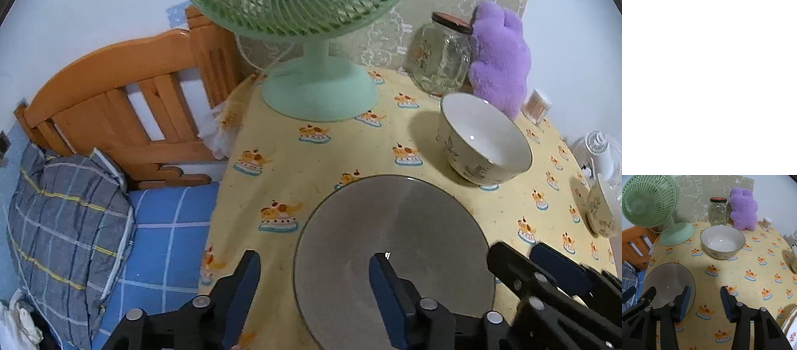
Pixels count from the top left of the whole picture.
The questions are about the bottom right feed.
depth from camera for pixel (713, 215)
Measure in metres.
0.321 m
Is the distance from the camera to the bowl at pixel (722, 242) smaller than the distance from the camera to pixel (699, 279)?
no
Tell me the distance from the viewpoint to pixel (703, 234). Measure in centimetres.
23.4 cm
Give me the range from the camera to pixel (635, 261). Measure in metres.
0.550 m
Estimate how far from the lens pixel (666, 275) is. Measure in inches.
6.7 in
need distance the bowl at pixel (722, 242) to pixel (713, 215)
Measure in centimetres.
15.3 cm
